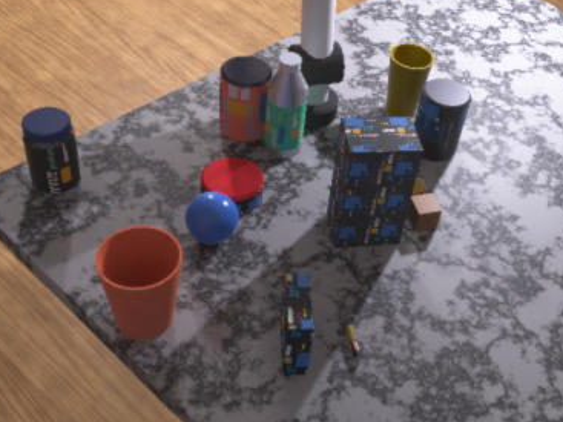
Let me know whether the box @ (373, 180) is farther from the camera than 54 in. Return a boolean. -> false
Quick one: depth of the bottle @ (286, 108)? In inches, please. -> 42.2 in
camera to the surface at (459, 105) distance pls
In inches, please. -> 42.6 in
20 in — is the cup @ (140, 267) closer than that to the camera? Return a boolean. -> false
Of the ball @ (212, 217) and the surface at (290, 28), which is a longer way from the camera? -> the surface at (290, 28)
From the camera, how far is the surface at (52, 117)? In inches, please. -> 39.8 in
